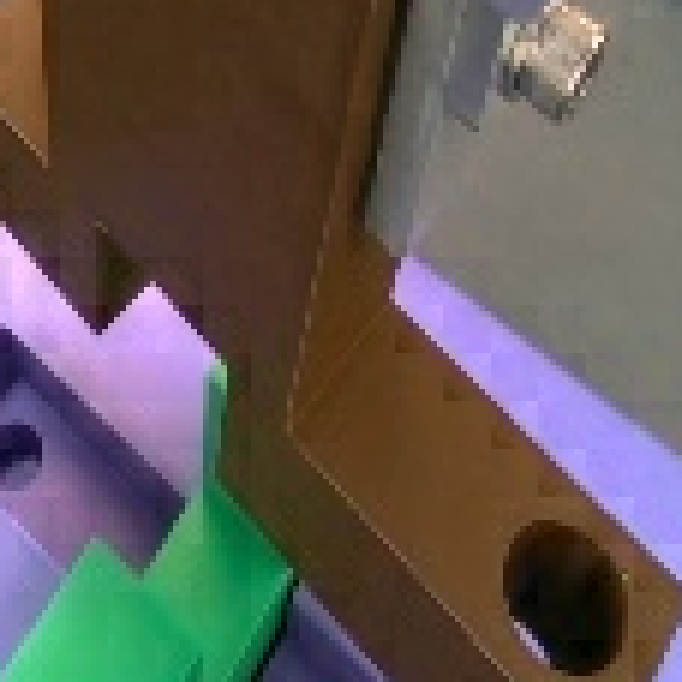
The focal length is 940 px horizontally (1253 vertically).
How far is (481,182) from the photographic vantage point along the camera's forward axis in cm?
40.7

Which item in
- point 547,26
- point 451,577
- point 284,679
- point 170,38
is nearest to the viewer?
point 547,26

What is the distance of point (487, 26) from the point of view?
0.111m

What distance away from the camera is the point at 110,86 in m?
0.156

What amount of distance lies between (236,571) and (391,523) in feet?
0.309

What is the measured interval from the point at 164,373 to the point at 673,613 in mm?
159

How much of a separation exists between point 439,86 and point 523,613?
0.103m

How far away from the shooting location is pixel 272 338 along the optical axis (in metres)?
0.158

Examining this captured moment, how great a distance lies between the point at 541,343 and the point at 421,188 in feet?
0.826

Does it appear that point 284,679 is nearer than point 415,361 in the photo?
No

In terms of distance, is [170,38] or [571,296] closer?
[170,38]

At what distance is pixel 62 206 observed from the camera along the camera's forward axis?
0.190 metres

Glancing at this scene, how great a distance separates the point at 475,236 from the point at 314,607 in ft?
0.553

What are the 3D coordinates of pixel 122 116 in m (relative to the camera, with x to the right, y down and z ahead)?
(-0.038, -0.029, 0.158)

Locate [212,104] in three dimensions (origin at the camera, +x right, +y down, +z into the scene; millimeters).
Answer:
(-19, -27, 139)

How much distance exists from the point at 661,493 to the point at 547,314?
9.8 cm

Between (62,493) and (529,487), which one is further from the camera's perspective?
(62,493)

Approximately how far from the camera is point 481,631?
0.162m

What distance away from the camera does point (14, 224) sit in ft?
0.697

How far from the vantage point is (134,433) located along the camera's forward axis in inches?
10.83

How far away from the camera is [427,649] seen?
17.2cm

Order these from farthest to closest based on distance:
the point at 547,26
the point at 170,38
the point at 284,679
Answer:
the point at 284,679 > the point at 170,38 > the point at 547,26

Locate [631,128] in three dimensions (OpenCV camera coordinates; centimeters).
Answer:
(12.6, -7.1, 43.1)
